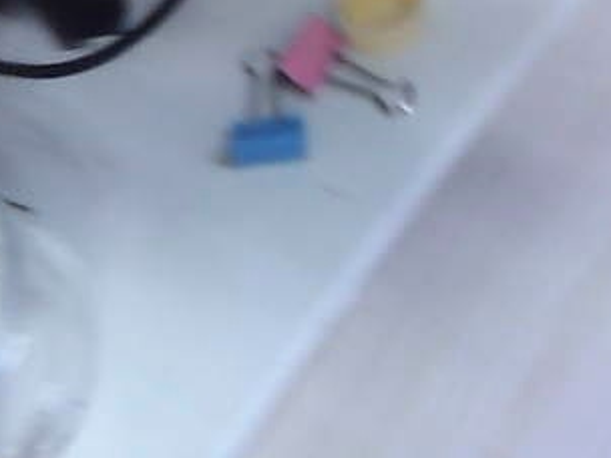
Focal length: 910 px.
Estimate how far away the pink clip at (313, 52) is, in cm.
34.3
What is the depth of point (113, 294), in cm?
31.1
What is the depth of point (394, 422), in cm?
33.2
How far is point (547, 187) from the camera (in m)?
0.36
